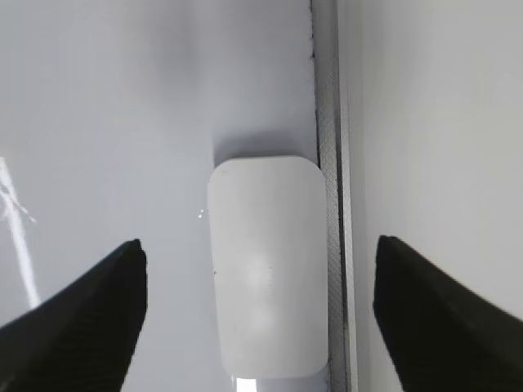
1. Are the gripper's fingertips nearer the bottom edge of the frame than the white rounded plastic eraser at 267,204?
Yes.
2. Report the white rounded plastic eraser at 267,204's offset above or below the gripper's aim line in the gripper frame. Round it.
Move the gripper 1 in down.
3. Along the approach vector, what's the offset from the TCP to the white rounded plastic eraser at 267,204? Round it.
4 in from the fingertips.
